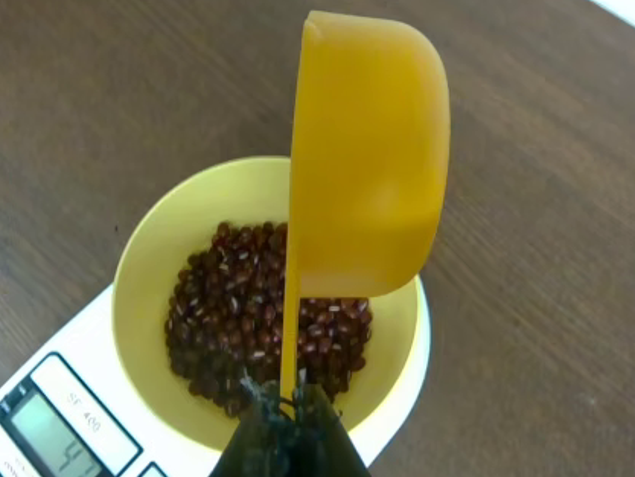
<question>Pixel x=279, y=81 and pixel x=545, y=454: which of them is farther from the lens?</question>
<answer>pixel x=279, y=81</answer>
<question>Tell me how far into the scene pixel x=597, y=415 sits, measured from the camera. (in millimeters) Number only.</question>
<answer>266</answer>
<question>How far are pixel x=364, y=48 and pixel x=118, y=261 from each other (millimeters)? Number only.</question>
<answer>227</answer>
